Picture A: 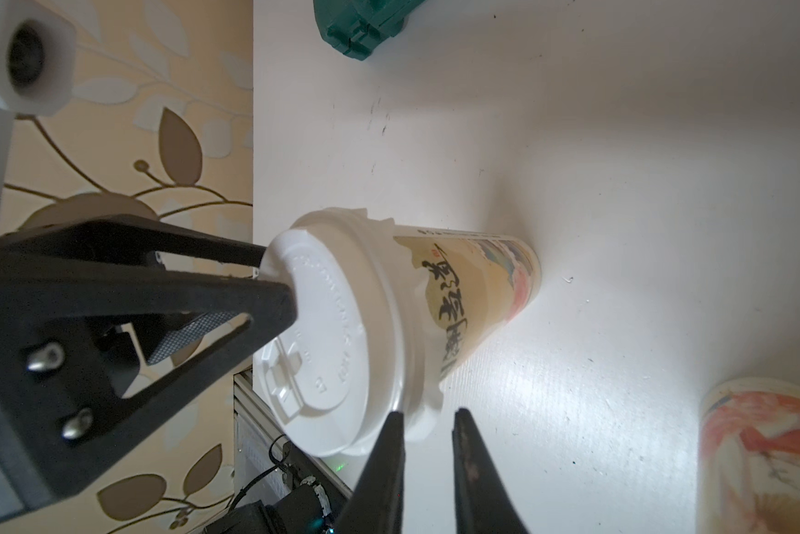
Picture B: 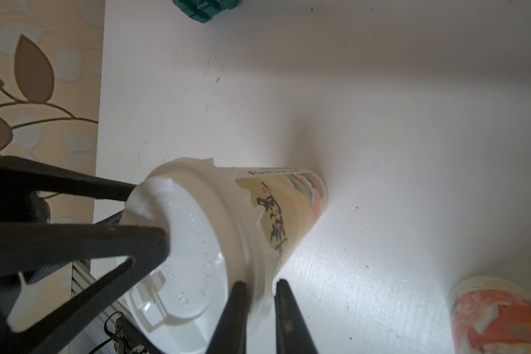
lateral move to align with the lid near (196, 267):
1 inch to the left.
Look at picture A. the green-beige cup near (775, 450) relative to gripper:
5 inches to the right, then 1 inch down, then 0 inches forward.
